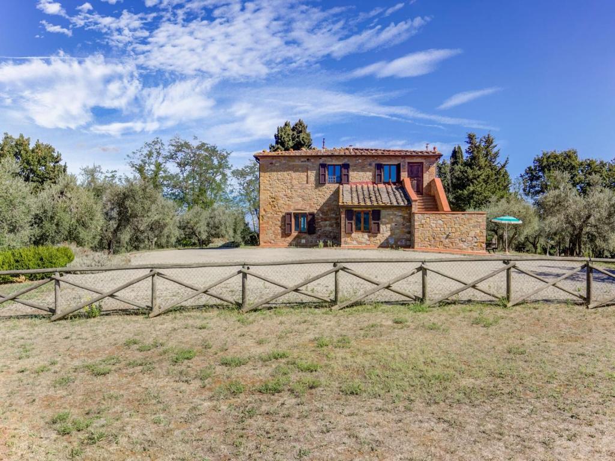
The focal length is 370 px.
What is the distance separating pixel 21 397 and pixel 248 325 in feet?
11.5

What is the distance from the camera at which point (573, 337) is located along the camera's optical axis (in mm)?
6340

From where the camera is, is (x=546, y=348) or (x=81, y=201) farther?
(x=81, y=201)

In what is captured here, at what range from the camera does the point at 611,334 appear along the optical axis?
655 centimetres

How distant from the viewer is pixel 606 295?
9.15 metres

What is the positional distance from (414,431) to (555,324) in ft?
16.7

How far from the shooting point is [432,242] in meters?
20.6

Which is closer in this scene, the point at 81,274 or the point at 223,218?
the point at 81,274

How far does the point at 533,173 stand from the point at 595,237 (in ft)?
57.7

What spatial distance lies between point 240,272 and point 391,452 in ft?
17.1

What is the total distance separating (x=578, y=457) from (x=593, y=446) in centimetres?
29

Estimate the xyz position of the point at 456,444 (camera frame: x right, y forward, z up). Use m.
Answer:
(1.35, 3.36, -1.94)

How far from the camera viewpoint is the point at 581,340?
6227 mm

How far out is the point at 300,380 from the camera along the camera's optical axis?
4.66 metres

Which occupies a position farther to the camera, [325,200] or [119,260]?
[325,200]

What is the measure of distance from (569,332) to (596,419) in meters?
3.27

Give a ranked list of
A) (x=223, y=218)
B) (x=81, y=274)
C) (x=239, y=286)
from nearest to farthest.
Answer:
1. (x=239, y=286)
2. (x=81, y=274)
3. (x=223, y=218)

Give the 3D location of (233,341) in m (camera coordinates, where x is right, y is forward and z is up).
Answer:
(-1.24, 6.23, -1.86)

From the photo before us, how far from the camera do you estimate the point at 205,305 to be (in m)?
8.48

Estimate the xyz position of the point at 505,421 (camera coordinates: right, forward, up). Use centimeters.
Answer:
(200, 374, -193)

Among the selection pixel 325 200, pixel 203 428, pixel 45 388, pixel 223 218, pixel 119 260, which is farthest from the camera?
pixel 223 218

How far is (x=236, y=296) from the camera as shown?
364 inches

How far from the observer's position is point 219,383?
4.66 metres
